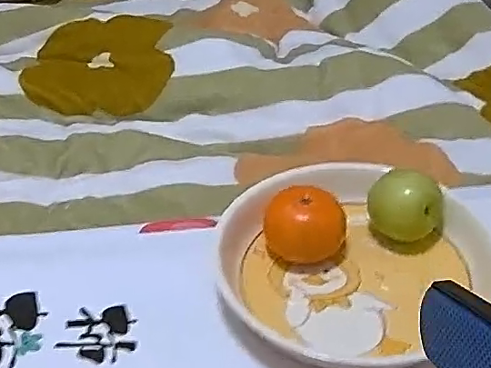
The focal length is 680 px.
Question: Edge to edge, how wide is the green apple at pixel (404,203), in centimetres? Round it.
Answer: 6

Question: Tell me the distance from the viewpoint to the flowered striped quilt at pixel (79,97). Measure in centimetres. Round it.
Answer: 104

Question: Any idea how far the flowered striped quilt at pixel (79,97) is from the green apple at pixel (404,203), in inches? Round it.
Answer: 27

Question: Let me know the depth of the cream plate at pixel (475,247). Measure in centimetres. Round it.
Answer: 45

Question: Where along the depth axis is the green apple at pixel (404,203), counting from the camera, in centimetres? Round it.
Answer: 46

